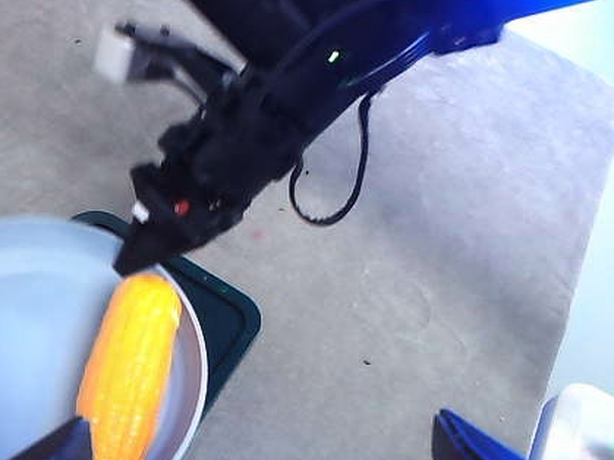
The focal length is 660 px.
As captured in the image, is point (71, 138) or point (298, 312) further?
point (71, 138)

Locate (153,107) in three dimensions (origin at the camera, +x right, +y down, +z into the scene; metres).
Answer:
(-0.139, -0.110, 0.600)

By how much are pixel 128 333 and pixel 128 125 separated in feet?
0.814

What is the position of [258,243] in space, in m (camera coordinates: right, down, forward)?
(-0.039, 0.011, 0.534)

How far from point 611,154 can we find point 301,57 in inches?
20.91

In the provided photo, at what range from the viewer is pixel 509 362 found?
0.526m

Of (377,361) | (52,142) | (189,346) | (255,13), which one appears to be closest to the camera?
(255,13)

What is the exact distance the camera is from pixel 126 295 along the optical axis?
404mm

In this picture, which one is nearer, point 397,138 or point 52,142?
point 52,142

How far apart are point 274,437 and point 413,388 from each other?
11.5 centimetres

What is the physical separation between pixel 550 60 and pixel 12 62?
0.599m

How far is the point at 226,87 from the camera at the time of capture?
34.9 centimetres

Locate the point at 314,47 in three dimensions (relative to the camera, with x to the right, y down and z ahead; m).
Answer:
(0.003, -0.084, 0.314)

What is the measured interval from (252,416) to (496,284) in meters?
0.252

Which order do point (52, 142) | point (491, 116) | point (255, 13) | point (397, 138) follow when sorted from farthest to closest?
1. point (491, 116)
2. point (397, 138)
3. point (52, 142)
4. point (255, 13)

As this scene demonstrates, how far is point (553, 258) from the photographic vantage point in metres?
0.613

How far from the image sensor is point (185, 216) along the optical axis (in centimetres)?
35.8

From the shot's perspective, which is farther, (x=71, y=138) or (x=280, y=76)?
(x=71, y=138)

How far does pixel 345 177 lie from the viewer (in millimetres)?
609

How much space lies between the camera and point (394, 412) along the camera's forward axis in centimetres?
47.1

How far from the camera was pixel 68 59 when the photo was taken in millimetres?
610

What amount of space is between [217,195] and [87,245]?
0.142m

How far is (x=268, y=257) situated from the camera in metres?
0.528
